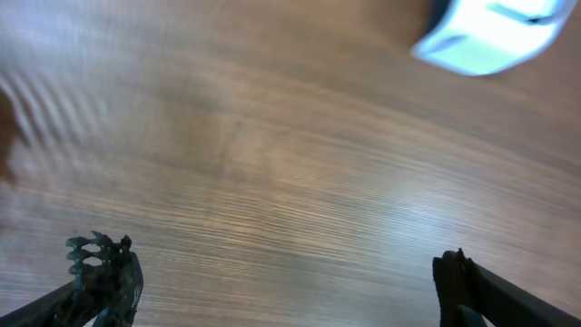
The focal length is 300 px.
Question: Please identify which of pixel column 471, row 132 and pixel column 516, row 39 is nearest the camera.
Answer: pixel column 516, row 39

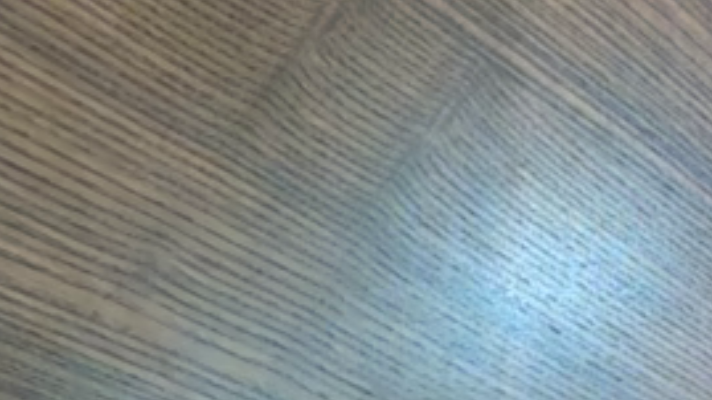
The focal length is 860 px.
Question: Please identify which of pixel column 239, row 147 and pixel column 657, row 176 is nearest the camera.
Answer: pixel column 239, row 147

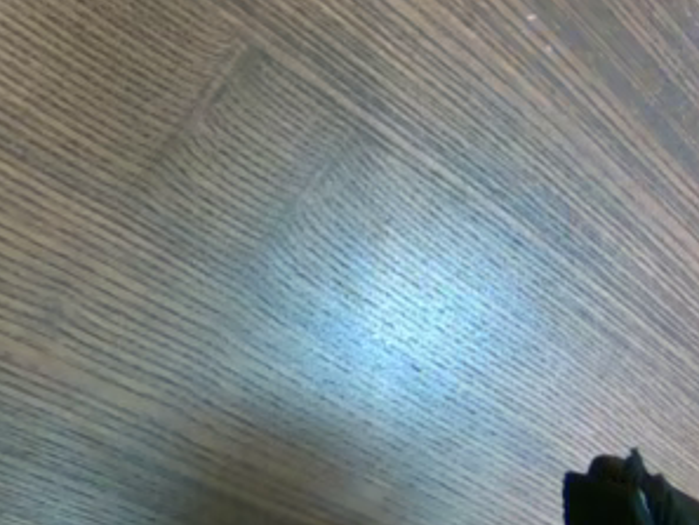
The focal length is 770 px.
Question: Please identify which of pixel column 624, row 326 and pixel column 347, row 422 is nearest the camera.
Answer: pixel column 347, row 422

